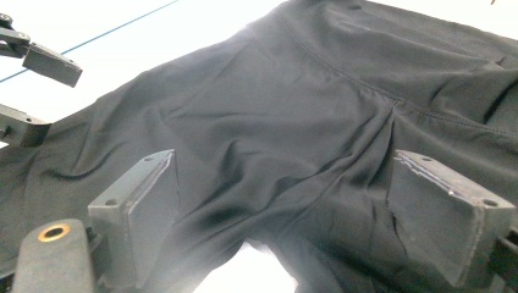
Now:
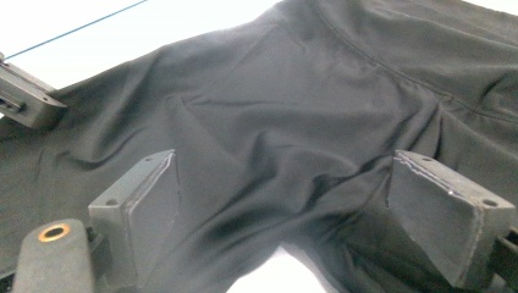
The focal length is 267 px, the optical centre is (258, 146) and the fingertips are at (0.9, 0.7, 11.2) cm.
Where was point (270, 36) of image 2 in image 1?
[243, 53]
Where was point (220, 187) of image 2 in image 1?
[193, 191]
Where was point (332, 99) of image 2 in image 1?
[298, 108]
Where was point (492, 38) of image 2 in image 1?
[441, 47]
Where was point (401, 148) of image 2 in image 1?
[357, 150]
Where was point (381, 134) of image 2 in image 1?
[341, 138]
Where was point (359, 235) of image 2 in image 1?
[311, 227]
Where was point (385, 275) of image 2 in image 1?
[335, 262]
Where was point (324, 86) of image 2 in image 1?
[291, 96]
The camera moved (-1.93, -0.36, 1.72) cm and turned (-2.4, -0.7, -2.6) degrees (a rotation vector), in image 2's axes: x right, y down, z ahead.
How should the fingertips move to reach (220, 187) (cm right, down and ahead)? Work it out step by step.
Same point in image 1: (193, 191)
Lens distortion: small
Without the rotation = (193, 191) rotated by (2.4, 0.7, 2.6) degrees = (195, 177)
Parallax in x = 195 - 220 = -25 px
Pixels from centre = 195 - 258 = -63 px
Depth = (focal length · move right - pixels from centre · move ahead) / parallax = (267 · (-1.93) - (-63) · 1.72) / (-25) = (-515.31 - (-108.36)) / (-25) = -406.95 / (-25) = 16.3 cm
Right of the camera = (x - centre x) · depth / focal length = (220 - 258) · 16.3 / 267 = -2.3 cm
Down from the camera = (y - centre y) · depth / focal length = (187 - 146) · 16.3 / 267 = 2.5 cm
Offset = (right, down, depth) - fingertips = (-2.3, 2.5, 16.3) - (0.9, 0.7, 11.2) = (-3.2, 1.8, 5.1) cm
Between the fingers? no
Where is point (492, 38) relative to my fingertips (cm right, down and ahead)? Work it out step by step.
Same point in image 1: (441, 47)
Lens distortion: small
Without the rotation = (441, 47) rotated by (2.4, 0.7, 2.6) degrees = (454, 42)
Parallax in x = 454 - 492 = -38 px
Pixels from centre = 454 - 258 = 196 px
Depth = (focal length · move right - pixels from centre · move ahead) / parallax = (267 · (-1.93) - 196 · 1.72) / (-38) = (-515.31 - 337.12) / (-38) = -852.43 / (-38) = 22.4 cm
Right of the camera ≈ 19.9 cm
Down from the camera ≈ -9.1 cm
Offset = (right, down, depth) - fingertips = (19.9, -9.1, 22.4) - (0.9, 0.7, 11.2) = (19.0, -9.8, 11.2) cm
Between the fingers? no
